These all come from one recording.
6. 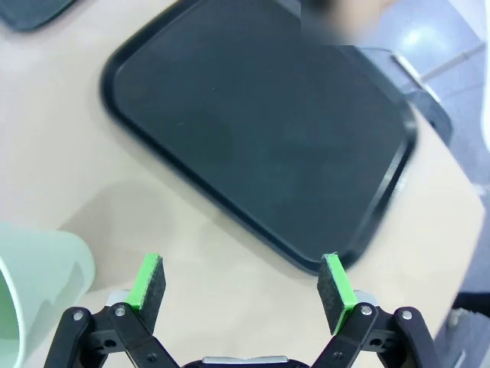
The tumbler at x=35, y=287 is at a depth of 107mm.
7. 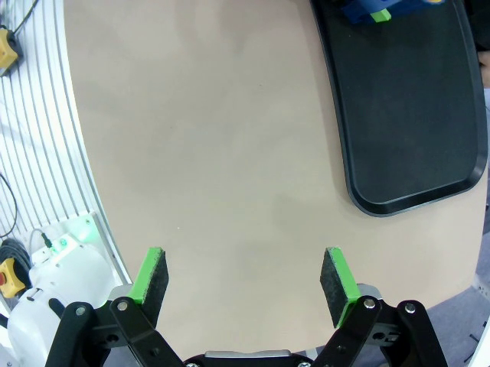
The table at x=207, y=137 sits 319mm from the camera.
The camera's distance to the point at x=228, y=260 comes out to 364mm.
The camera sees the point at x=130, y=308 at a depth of 86mm.
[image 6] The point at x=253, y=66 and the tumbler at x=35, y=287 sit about 281mm from each other.
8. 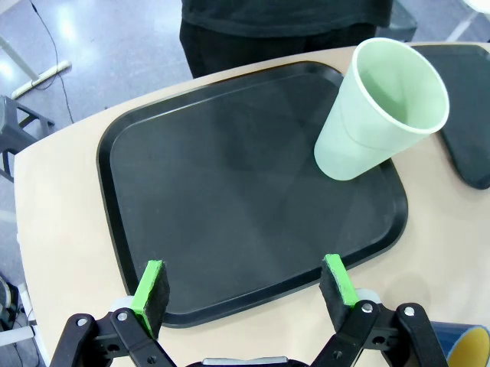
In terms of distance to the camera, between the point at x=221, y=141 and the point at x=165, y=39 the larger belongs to the point at x=165, y=39.
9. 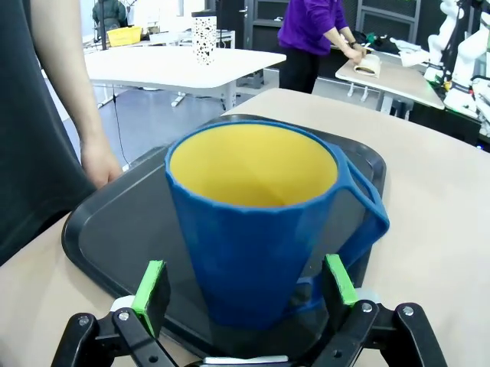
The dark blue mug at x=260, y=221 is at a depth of 98mm.
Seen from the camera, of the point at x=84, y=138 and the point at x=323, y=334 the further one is the point at x=84, y=138.
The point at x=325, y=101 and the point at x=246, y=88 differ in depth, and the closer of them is the point at x=325, y=101.
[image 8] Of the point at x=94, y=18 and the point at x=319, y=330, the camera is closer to the point at x=319, y=330.
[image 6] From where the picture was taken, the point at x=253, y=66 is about 283mm away.
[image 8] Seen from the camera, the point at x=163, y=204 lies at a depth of 307mm.
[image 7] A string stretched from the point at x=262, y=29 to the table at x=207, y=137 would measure 144mm.
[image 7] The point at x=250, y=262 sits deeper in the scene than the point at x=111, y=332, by 283mm.
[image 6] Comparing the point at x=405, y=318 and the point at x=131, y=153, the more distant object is the point at x=131, y=153.
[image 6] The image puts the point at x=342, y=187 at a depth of 293mm.
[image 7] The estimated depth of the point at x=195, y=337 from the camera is 404mm.
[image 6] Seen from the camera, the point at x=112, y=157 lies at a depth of 247mm.
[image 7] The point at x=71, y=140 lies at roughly 449mm from the camera.
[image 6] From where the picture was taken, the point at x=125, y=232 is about 244mm away.
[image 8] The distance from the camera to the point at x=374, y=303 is 93mm.
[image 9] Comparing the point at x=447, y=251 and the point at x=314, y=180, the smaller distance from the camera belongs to the point at x=314, y=180.
